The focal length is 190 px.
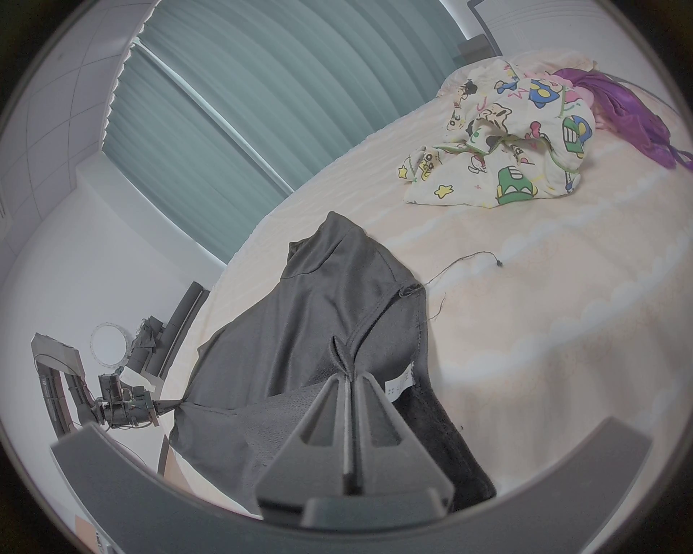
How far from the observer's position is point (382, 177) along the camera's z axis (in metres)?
0.374

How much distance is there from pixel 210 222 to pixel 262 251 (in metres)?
1.802

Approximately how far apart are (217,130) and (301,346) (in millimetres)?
1873

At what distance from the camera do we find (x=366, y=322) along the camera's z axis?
16.6 cm

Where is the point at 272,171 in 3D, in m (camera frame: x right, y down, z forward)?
(-0.637, -0.910, 1.421)

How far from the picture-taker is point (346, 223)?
306 millimetres

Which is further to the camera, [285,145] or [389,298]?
[285,145]

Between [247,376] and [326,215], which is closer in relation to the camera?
[247,376]

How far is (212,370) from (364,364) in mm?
374

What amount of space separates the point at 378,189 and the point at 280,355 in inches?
12.96

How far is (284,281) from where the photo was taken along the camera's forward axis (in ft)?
1.076

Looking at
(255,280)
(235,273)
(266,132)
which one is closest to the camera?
(255,280)

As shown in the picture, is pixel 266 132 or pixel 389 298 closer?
pixel 389 298

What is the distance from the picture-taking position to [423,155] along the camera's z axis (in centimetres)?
21.6

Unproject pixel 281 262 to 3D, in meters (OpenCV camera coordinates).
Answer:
(-0.156, -0.036, 0.434)

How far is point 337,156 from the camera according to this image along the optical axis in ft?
4.321

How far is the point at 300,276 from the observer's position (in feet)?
0.985

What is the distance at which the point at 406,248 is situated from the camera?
0.648 feet

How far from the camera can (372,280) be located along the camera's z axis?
0.188m

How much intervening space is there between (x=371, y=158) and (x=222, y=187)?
5.578 feet

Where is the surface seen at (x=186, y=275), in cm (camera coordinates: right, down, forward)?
(-200.7, -3.0, 189.6)

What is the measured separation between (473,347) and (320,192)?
676 millimetres

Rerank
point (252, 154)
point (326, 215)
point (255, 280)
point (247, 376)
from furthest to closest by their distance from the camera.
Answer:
point (252, 154) > point (255, 280) > point (326, 215) > point (247, 376)
